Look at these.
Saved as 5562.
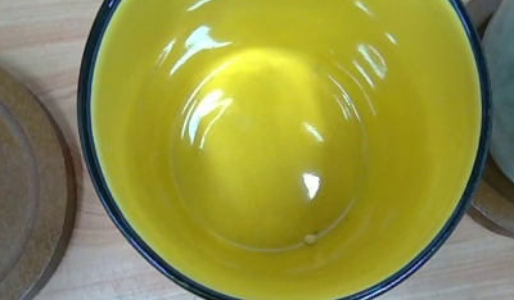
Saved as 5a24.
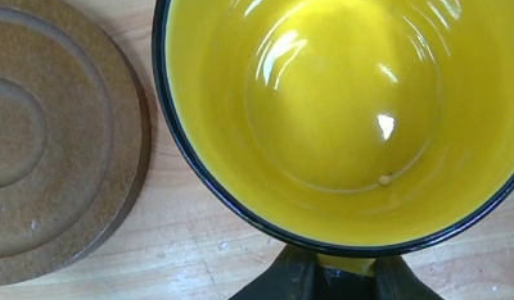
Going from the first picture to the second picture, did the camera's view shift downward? Yes
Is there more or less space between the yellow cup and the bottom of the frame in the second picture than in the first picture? More
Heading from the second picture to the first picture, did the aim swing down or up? Up
